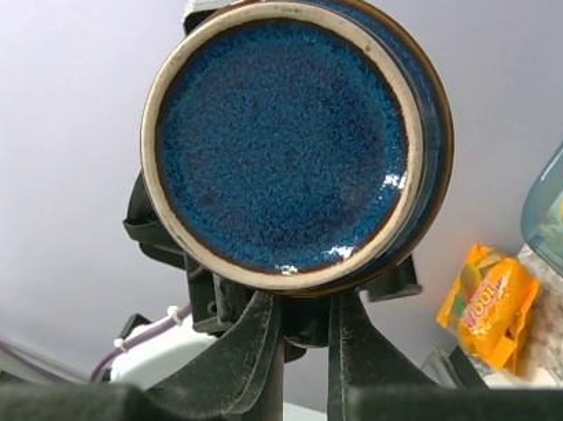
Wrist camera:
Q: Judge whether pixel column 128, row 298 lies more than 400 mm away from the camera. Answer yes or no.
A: Yes
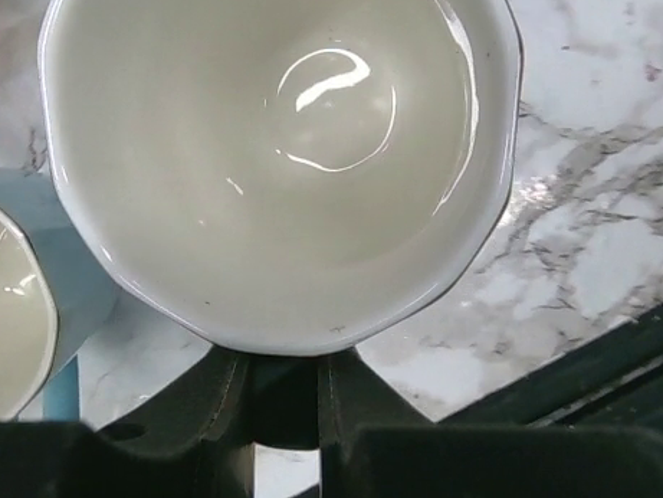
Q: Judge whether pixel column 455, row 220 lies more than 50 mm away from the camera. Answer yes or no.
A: Yes
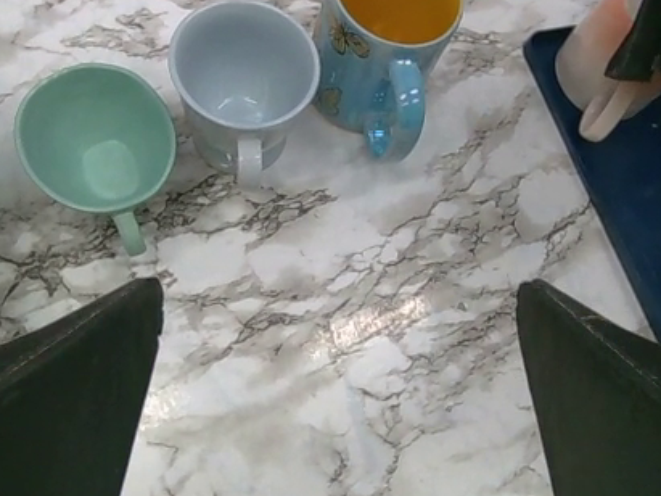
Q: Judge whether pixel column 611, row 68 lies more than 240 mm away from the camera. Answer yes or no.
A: Yes
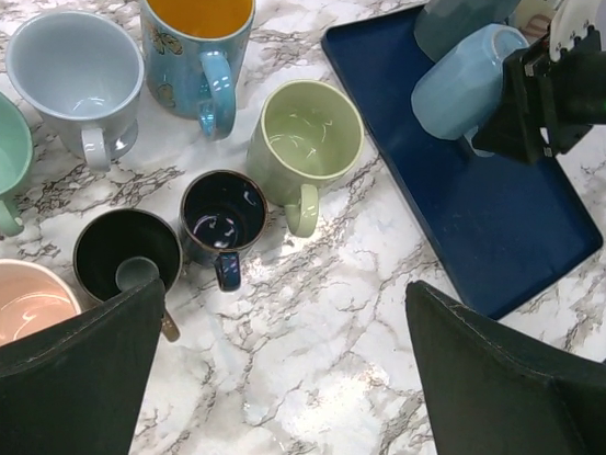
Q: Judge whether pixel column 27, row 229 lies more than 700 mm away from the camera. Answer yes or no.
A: No
